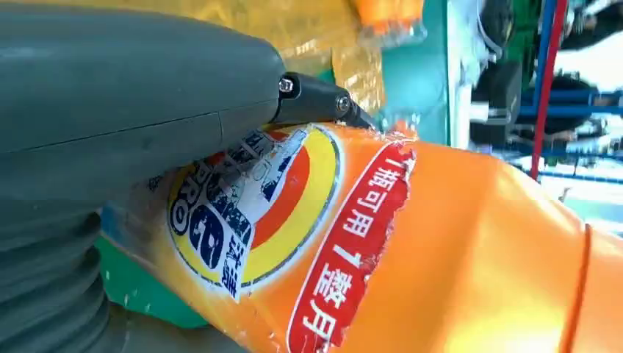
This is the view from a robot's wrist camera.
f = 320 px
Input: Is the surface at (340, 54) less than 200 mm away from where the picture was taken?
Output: No.
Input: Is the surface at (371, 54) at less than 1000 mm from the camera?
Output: Yes.
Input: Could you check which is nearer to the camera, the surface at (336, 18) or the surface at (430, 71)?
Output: That's the surface at (336, 18).
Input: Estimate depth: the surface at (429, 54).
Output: 686 mm.
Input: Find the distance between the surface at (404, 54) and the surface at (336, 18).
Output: roughly 235 mm
